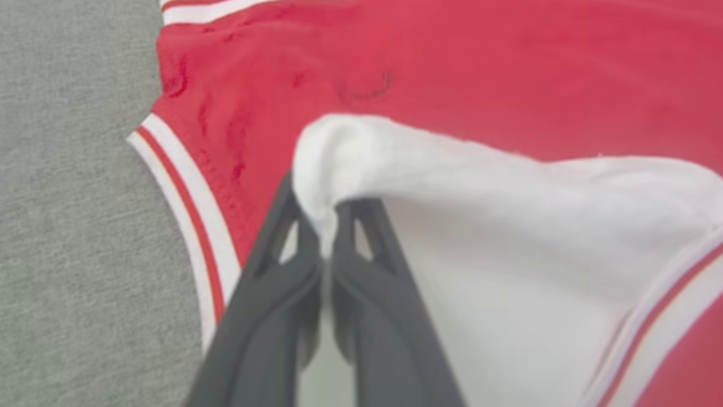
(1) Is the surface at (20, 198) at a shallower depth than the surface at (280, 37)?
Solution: yes
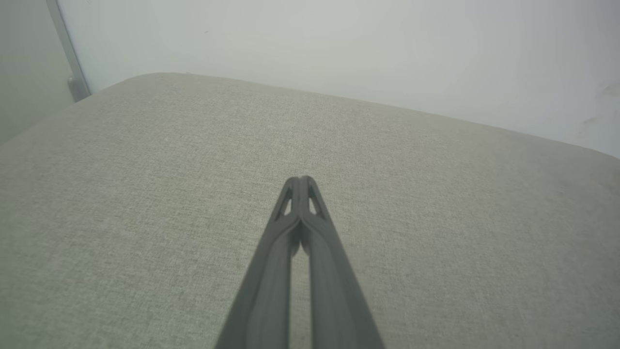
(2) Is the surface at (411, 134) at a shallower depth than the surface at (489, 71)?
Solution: yes
